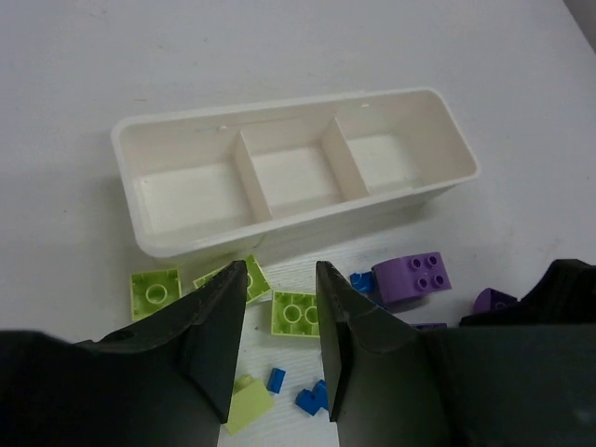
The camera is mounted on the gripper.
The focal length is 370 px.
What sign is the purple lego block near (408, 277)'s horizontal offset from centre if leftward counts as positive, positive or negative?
negative
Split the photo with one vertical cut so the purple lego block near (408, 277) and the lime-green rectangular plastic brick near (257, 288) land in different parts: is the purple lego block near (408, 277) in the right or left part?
right
